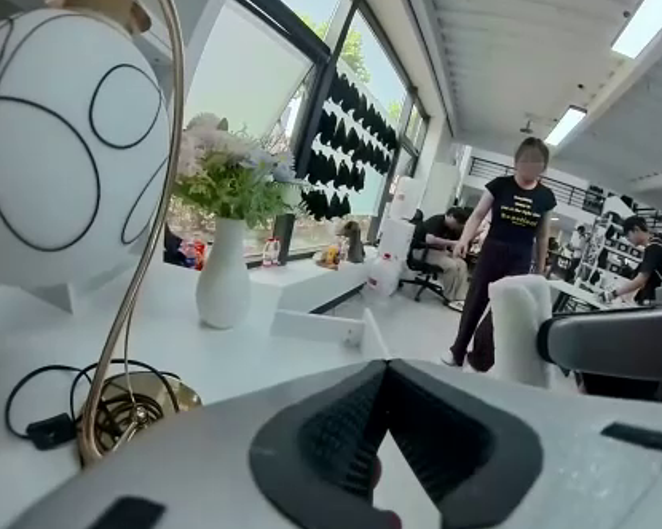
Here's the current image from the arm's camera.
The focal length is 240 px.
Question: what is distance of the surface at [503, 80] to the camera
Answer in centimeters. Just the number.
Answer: 196.8

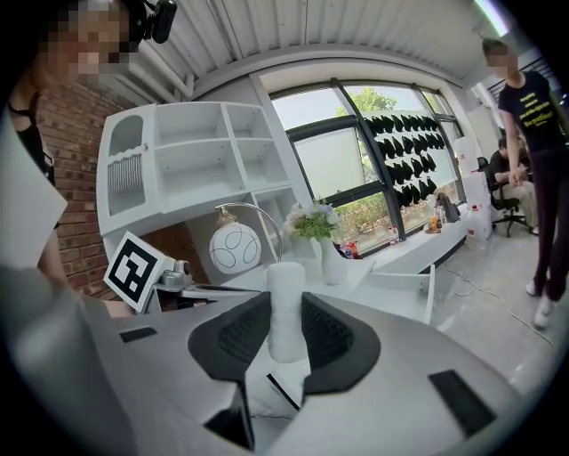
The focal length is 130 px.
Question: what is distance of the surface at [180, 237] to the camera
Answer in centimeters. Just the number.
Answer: 102.5

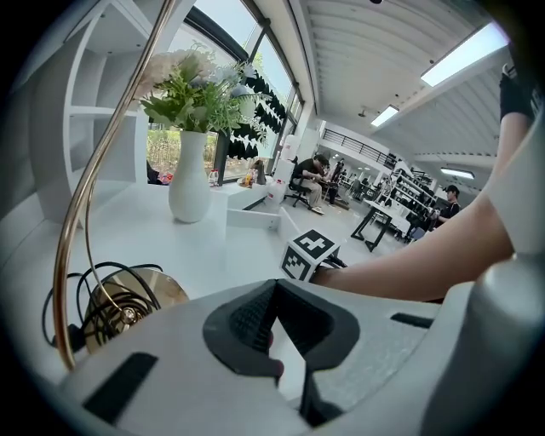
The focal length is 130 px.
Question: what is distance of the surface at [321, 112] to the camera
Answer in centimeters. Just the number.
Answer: 352.4

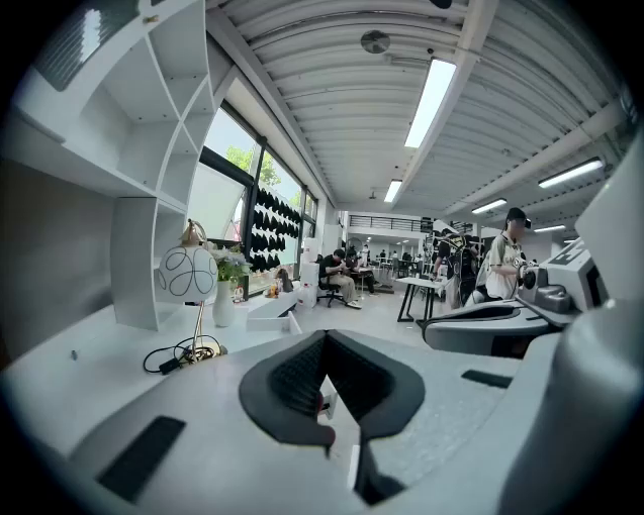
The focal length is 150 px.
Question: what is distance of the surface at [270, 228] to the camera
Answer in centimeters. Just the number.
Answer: 235.5

